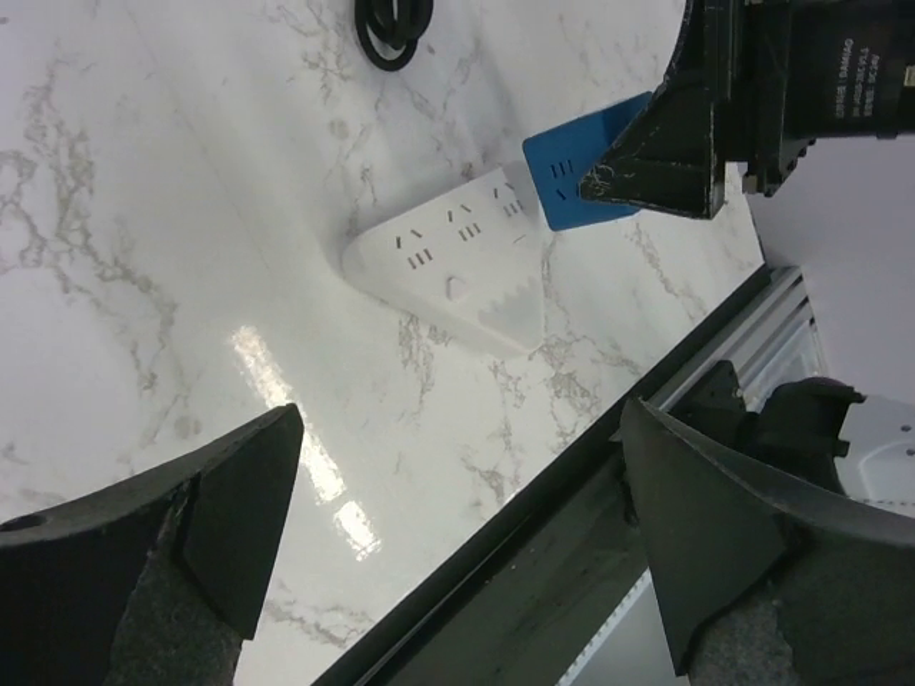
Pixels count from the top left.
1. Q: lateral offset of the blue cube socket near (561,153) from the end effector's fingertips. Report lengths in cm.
Right by 5.6 cm.
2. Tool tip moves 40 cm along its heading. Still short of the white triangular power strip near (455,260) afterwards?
Nope.
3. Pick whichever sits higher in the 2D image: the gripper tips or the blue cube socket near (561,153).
The blue cube socket near (561,153).
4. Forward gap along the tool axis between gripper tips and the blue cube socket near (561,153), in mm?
About 206 mm.
